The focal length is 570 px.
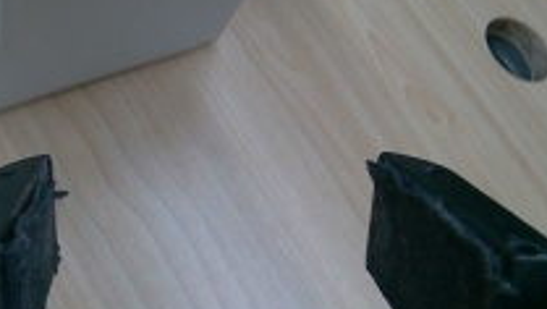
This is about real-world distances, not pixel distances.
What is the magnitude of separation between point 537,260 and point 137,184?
0.207 m

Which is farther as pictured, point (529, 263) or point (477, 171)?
point (477, 171)

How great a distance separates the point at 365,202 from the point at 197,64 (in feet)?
0.370

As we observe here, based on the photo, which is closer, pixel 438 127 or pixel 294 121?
pixel 294 121

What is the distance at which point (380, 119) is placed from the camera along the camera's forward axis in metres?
0.335

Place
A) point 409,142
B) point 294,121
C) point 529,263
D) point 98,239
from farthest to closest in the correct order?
point 409,142, point 294,121, point 98,239, point 529,263

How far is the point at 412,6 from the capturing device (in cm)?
38.3

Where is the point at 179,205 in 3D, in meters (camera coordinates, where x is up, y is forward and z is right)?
(-0.024, 0.263, -0.045)

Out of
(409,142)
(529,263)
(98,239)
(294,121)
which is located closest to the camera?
(529,263)

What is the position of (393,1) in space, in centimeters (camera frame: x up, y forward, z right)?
(9.6, 37.8, 7.3)

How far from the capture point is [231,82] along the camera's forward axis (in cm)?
30.3

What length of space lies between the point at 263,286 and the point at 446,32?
0.704ft

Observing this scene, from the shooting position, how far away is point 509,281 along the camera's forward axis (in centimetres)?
7.4

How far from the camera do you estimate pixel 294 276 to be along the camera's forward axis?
27.3cm

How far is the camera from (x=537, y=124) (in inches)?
15.12

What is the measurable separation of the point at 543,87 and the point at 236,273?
251 millimetres

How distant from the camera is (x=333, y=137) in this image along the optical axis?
1.037 ft

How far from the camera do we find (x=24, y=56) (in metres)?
0.214

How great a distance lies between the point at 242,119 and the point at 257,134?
0.011m

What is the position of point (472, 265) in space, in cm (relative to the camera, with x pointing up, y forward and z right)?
(-1.4, 7.8, 2.5)

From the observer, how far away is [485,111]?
1.216 feet

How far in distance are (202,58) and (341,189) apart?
9.9 centimetres

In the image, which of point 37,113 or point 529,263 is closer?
point 529,263
